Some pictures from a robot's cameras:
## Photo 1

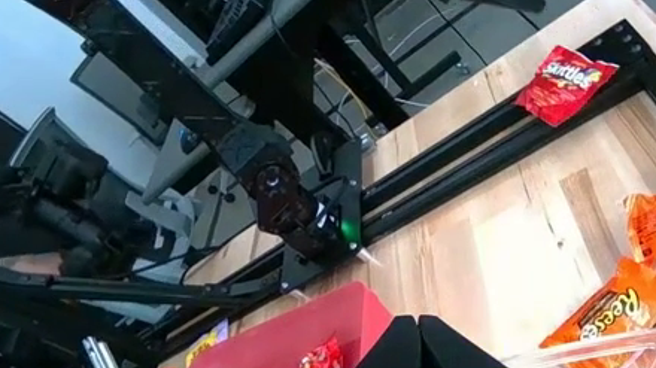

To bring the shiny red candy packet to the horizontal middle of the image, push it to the left.
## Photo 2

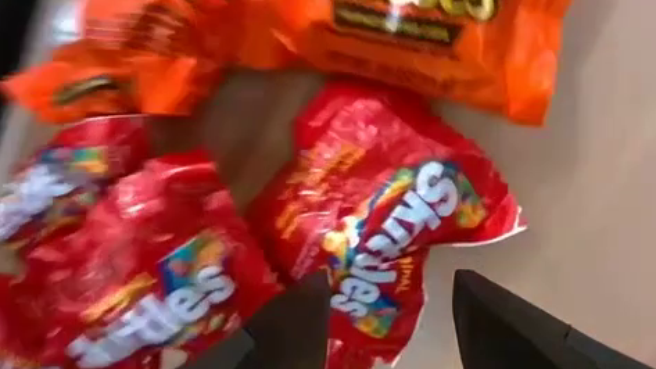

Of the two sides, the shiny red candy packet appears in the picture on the left.
